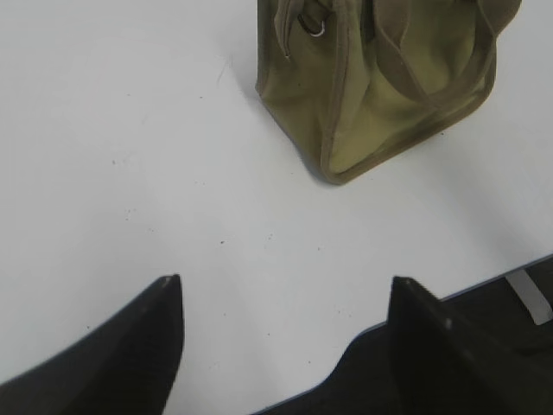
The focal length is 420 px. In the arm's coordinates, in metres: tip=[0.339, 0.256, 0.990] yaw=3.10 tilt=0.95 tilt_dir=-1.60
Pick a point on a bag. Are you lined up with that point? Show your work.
Bag: pixel (398, 94)
Spot straight below the gripper: (284, 408)
Error right in the image: about 0.100 m
Error up in the image: about 0.241 m
Image right, in the arm's axes = (cos(yaw), sin(yaw)) = (cos(3.10), sin(3.10)) = (-0.999, 0.042)
Image up, in the arm's axes = (-sin(yaw), cos(yaw)) = (-0.042, -0.999)
Move = error right * image right + error up * image up = 0.100 * (-0.999, 0.042) + 0.241 * (-0.042, -0.999) = (-0.110, -0.237) m
New position = tip + move = (0.339, 0.256) + (-0.110, -0.237) = (0.229, 0.019) m
Length of the move = sqrt((-0.110)^2 + (-0.237)^2) = 0.261 m
Lined up (within 0.02 m)? 0.261 >= 0.02, so no
